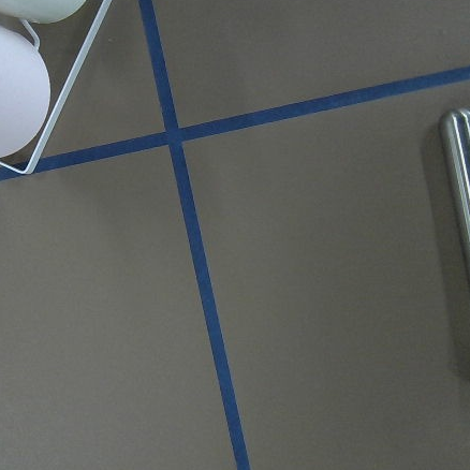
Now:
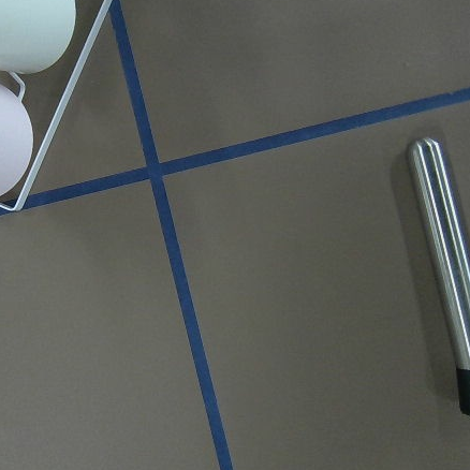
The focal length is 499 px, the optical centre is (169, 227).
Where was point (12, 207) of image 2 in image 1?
[22, 170]
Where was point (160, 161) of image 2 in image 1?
[180, 126]
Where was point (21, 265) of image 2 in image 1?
[31, 231]
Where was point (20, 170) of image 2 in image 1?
[35, 126]
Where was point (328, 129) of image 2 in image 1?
[358, 97]
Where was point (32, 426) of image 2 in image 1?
[39, 398]
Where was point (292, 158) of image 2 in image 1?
[319, 126]
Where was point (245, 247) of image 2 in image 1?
[266, 219]
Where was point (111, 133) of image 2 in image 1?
[128, 95]
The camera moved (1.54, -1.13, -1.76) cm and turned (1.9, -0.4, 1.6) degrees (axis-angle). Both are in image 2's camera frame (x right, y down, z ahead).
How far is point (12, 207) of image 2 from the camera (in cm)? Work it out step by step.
In image 1: (22, 170)
Lens distortion: small
Corrected for the turn = (22, 170) rotated by (-1.9, 0.4, -1.6) degrees = (25, 191)
Shift in y = 191 - 207 = -16 px
Pixels from centre = 191 - 227 = -36 px
Depth = (focal length · move down - pixels from centre · move ahead) / shift = (499 · (-1.13) - (-36) · (-1.76)) / (-16) = (-563.87 - 63.36) / (-16) = -627.23 / (-16) = 39.2 cm
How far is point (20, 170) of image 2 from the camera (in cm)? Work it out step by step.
In image 1: (35, 126)
Lens distortion: small
Corrected for the turn = (35, 126) rotated by (-1.9, 0.4, -1.6) degrees = (37, 147)
Shift in y = 147 - 170 = -23 px
Pixels from centre = 147 - 227 = -80 px
Depth = (focal length · move down - pixels from centre · move ahead) / shift = (499 · (-1.13) - (-80) · (-1.76)) / (-23) = (-563.87 - 140.8) / (-23) = -704.67 / (-23) = 30.6 cm
